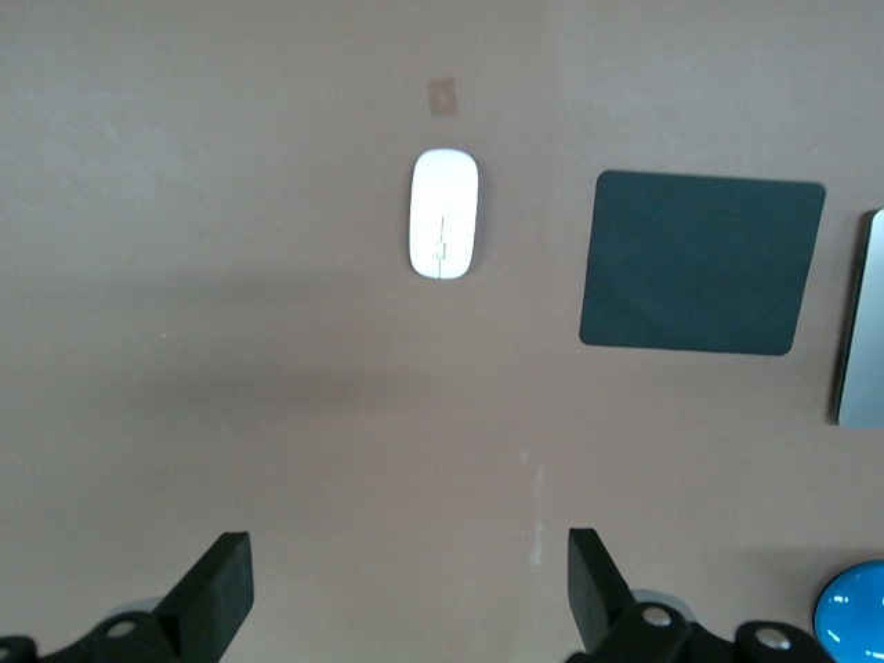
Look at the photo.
Image vertical correction to aim the fingers at the white mouse = up
the white mouse left-right relation to gripper = right
the white mouse range from camera = 46.4 centimeters
